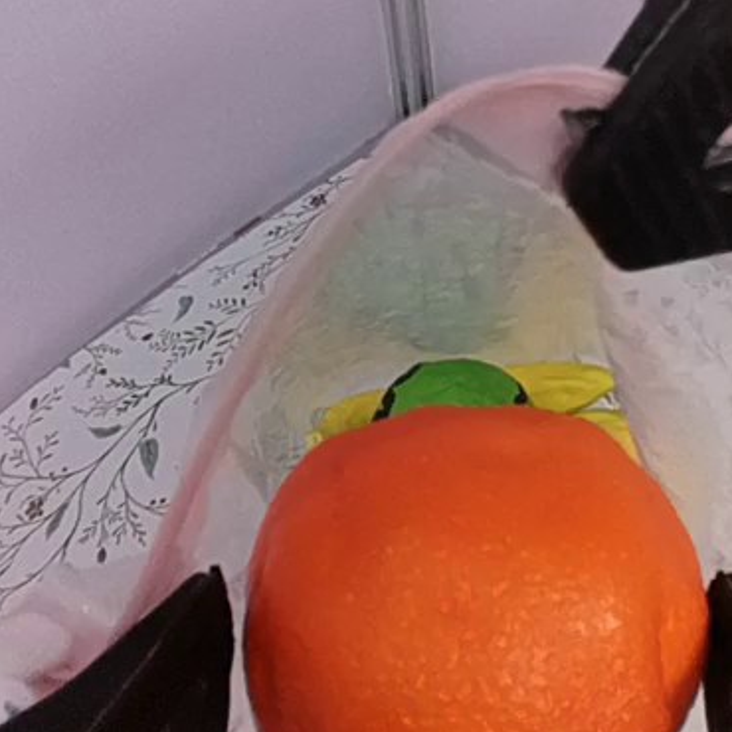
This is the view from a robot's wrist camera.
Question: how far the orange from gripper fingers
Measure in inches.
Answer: around 1.2 inches

